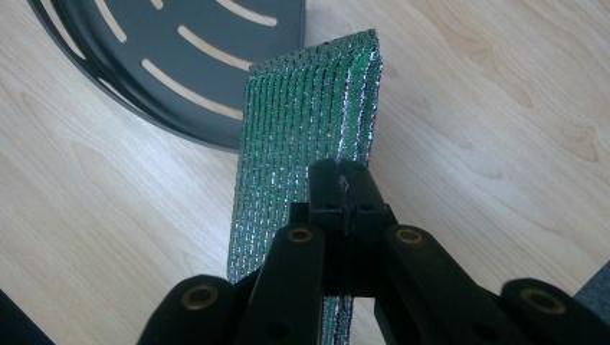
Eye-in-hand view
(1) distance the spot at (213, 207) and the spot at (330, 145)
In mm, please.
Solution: About 157 mm
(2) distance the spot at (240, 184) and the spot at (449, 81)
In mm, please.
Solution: About 185 mm
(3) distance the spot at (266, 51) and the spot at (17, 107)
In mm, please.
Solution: About 210 mm
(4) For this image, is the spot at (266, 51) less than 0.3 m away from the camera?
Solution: Yes
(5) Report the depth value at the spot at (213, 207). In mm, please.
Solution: About 252 mm
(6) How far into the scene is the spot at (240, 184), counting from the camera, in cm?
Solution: About 18.8 cm
